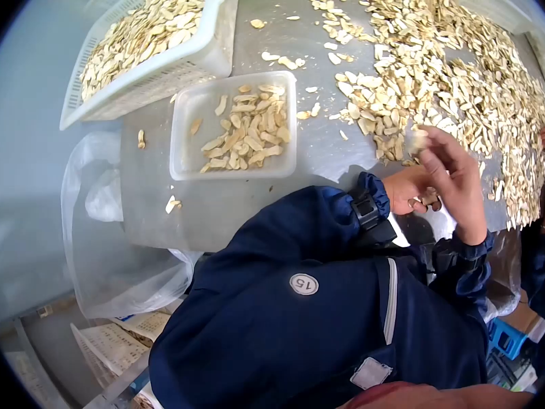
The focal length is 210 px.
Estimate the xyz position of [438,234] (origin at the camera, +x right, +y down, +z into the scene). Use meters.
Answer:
(0.333, 0.065, 0.322)

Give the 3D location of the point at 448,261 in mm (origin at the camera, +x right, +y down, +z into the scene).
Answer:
(265, 89, 226)

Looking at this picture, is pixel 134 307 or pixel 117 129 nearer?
pixel 117 129

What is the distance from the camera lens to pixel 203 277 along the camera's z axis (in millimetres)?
225

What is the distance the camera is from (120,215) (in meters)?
0.48

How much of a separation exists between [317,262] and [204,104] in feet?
1.23

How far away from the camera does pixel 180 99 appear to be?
0.39 m

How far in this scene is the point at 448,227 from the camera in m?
0.32

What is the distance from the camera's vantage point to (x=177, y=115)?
0.39 meters

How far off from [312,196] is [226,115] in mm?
236

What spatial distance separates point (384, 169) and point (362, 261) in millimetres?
188

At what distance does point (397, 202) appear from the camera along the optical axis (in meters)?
0.29

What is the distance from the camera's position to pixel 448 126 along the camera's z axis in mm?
291

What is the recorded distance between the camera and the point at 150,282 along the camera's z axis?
63.6 cm

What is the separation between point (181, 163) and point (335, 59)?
15.27 inches

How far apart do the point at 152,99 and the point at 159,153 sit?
0.14m

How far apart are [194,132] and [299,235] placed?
297 millimetres

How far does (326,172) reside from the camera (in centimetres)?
36.7

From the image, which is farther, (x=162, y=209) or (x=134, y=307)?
(x=134, y=307)

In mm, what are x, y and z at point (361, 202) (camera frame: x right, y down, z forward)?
(137, -2, 306)
